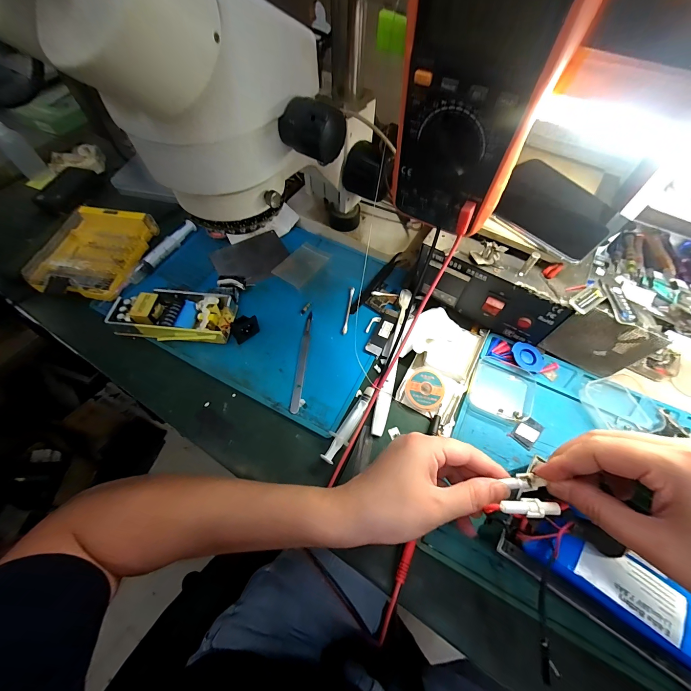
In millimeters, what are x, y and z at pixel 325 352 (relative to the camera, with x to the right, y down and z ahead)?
(-23, 8, 356)

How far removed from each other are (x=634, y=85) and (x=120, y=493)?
0.456m

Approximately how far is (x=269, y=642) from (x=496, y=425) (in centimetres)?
44.6

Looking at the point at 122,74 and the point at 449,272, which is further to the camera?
the point at 449,272

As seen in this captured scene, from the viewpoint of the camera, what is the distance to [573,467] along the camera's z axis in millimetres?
200

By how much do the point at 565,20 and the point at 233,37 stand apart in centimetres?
15.6

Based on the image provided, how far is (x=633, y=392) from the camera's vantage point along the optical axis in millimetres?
330

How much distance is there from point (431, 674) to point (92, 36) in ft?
2.509

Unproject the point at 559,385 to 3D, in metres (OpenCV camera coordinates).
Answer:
(0.237, 0.044, 0.336)

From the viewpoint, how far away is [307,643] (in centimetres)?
42.5

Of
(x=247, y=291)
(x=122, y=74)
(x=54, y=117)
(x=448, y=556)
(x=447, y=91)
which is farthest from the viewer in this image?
(x=54, y=117)

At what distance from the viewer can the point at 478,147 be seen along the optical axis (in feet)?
0.667

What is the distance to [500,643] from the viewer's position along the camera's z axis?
23.9cm

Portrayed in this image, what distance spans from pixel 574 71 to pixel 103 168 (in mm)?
615

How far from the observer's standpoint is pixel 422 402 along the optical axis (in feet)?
1.052

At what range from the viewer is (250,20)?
0.497 ft

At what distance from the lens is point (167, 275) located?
1.319 feet

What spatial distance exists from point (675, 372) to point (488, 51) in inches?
15.33

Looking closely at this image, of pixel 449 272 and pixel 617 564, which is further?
pixel 449 272

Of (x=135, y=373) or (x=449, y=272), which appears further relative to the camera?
(x=135, y=373)

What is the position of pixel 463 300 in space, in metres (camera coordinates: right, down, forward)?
(0.140, -0.053, 0.363)

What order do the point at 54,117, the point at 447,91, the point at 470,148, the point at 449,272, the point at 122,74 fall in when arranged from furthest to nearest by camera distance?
the point at 54,117 → the point at 449,272 → the point at 470,148 → the point at 447,91 → the point at 122,74

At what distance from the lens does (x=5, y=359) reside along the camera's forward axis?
0.617 metres
